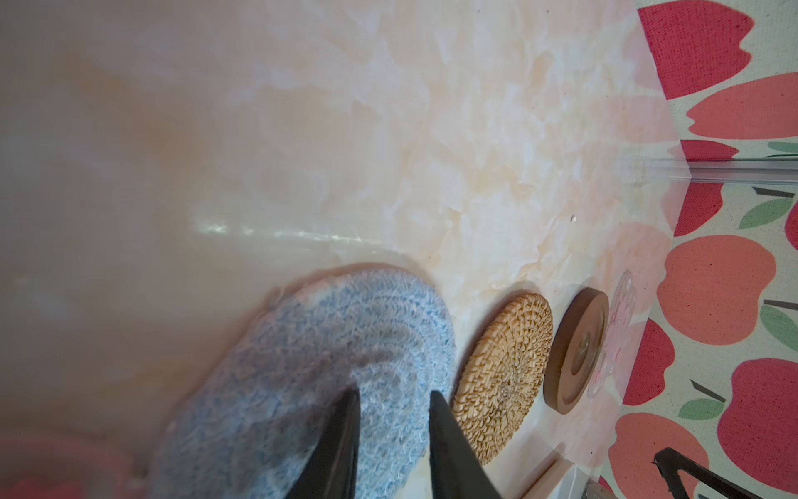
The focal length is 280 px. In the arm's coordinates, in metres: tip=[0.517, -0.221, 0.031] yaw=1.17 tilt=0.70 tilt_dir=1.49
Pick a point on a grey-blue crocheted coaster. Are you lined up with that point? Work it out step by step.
Grey-blue crocheted coaster: at (361, 329)
Going straight down, the gripper lands at: (374, 382)
Error right in the image ≈ -0.003 m
Error up in the image ≈ 0.020 m
Image right, in the arm's axes = (cos(yaw), sin(yaw)) = (cos(1.17), sin(1.17)) = (0.390, 0.921)
Image up, in the arm's axes = (-sin(yaw), cos(yaw)) = (-0.921, 0.390)
Move = error right × image right + error up × image up = -0.003 × (0.390, 0.921) + 0.020 × (-0.921, 0.390) = (-0.020, 0.005) m
Target = tip + move = (0.517, -0.221) + (-0.020, 0.005) = (0.497, -0.216) m
Distance to move = √((-0.020)² + 0.005²) = 0.021 m
Lined up (within 0.02 m)? 0.021 ≥ 0.02, so no
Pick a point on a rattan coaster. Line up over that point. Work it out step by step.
Rattan coaster: at (505, 368)
Going straight down, the gripper lands at: (374, 382)
Error right in the image ≈ 0.096 m
Error up in the image ≈ -0.041 m, after correcting for the viewing angle (in raw pixels, the point is above the landing spot)
Image right, in the arm's axes = (cos(yaw), sin(yaw)) = (cos(1.17), sin(1.17)) = (0.390, 0.921)
Image up, in the arm's axes = (-sin(yaw), cos(yaw)) = (-0.921, 0.390)
Move = error right × image right + error up × image up = 0.096 × (0.390, 0.921) + (-0.041) × (-0.921, 0.390) = (0.075, 0.072) m
Target = tip + move = (0.517, -0.221) + (0.075, 0.072) = (0.592, -0.149) m
Distance to move = √(0.075² + 0.072²) = 0.104 m
Lined up before moving (within 0.02 m)? 0.104 ≥ 0.02, so no
